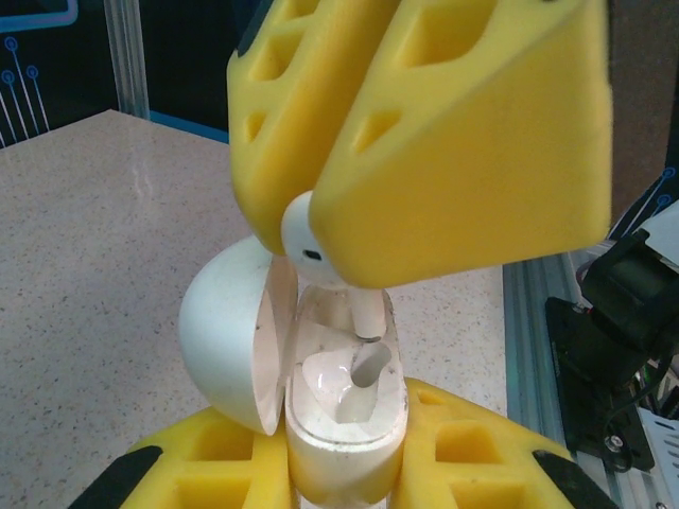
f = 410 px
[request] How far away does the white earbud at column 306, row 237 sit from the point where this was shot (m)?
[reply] 0.055 meters.
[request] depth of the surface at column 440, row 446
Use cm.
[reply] 6.7 centimeters.
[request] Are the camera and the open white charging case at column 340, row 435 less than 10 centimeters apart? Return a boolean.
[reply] True
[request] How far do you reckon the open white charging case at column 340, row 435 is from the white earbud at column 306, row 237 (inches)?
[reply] 1.2 inches.
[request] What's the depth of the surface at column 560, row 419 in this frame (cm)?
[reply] 37.2 centimeters.
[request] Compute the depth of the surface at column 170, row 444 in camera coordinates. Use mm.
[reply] 63 millimeters.
